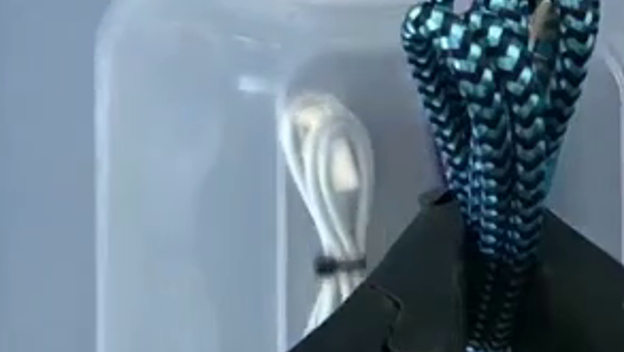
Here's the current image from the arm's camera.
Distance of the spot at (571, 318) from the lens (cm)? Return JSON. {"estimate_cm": 6.6}
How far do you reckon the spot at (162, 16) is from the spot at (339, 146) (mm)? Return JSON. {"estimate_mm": 95}
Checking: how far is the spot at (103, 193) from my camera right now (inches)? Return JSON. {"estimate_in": 11.2}
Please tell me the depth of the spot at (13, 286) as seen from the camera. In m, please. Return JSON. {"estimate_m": 0.303}
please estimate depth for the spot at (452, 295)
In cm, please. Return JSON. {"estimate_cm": 7.1}
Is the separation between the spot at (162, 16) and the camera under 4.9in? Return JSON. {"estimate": false}
